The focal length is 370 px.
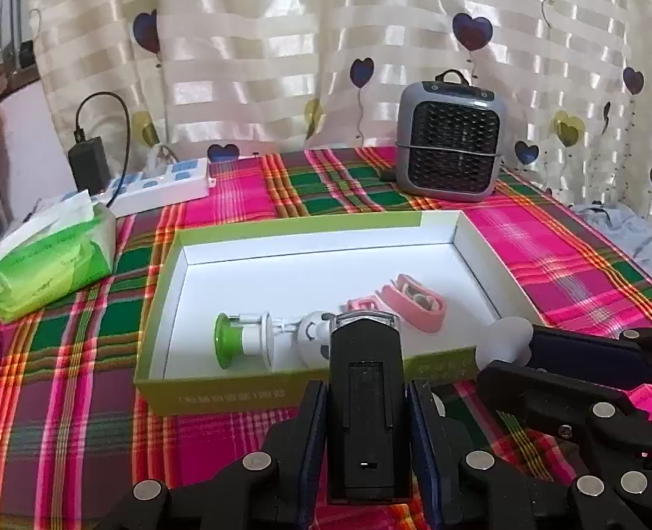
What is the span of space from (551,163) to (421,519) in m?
0.678

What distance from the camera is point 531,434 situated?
0.554ft

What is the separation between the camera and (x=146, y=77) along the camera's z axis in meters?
0.400

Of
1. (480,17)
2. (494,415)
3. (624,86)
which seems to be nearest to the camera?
(494,415)

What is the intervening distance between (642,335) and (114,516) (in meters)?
0.168

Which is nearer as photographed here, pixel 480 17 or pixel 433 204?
pixel 433 204

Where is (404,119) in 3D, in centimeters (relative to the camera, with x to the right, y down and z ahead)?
(8.0, -15.5, 36.1)

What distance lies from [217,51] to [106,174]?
0.671ft

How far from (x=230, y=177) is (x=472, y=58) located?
0.412 metres

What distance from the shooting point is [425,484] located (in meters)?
0.073

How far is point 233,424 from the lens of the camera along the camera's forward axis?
18.5 centimetres

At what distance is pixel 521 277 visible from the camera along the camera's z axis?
28.5 cm

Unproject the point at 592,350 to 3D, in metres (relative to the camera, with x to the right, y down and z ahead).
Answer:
(0.095, 0.029, 0.104)

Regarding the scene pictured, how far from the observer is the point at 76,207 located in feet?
0.922

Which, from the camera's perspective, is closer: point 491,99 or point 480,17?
point 491,99

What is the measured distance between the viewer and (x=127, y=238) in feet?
1.149

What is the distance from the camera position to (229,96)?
17.40 inches

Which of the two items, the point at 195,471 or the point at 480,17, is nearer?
the point at 195,471

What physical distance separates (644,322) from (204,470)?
0.362 m

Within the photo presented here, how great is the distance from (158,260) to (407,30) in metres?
0.437

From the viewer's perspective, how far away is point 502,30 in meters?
0.428

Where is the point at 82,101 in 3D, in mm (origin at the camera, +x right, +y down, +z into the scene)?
(-329, -223, 375)

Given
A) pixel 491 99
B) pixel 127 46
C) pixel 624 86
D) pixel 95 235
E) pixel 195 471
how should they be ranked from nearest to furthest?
pixel 195 471 → pixel 95 235 → pixel 491 99 → pixel 127 46 → pixel 624 86
